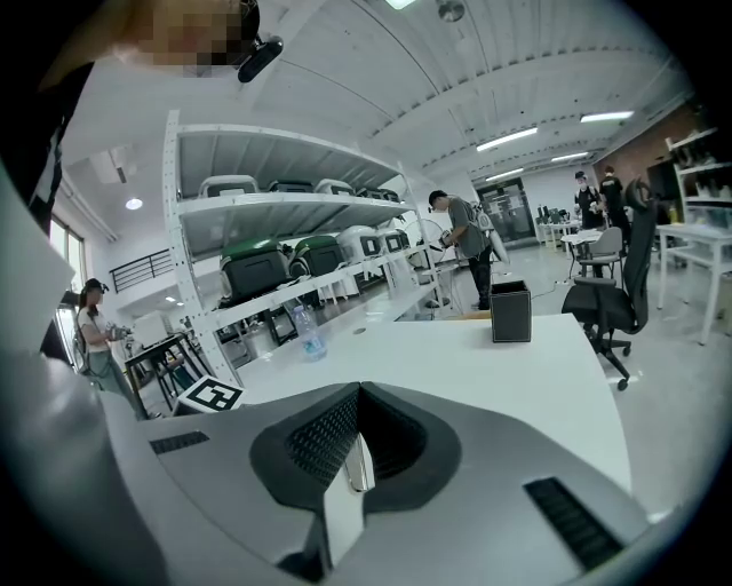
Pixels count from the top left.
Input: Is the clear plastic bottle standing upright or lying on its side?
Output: The bottle is standing upright.
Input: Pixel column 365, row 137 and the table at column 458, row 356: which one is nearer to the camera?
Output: table at column 458, row 356
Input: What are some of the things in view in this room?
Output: Shelves, tables, chairs, a plastic bottle, a black box, people and ceiling lights
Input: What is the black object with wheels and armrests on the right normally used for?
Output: Sitting on
